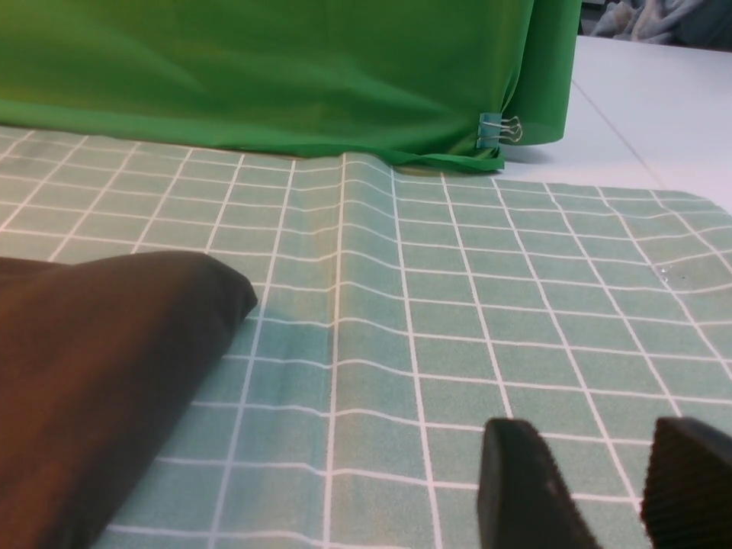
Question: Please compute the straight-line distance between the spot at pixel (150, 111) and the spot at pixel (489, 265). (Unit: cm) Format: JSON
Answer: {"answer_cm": 36.7}

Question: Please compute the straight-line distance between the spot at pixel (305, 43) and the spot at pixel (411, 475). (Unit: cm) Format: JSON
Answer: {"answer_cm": 43.7}

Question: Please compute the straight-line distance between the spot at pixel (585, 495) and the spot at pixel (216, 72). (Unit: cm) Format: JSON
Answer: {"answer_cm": 49.5}

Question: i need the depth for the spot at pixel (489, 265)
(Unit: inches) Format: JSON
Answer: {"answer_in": 20.4}

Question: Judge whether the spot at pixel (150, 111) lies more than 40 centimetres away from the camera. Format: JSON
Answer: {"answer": true}

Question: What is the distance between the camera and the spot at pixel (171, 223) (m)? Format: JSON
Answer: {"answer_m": 0.525}

